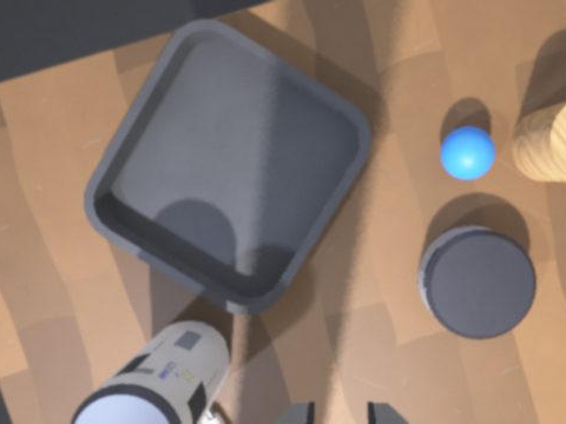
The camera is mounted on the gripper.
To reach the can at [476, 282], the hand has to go right.
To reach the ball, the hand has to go right.
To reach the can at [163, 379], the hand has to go left.
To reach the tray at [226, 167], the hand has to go left.
